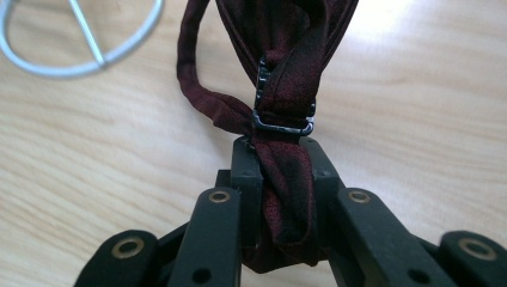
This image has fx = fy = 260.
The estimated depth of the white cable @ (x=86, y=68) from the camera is 19.7 centimetres.
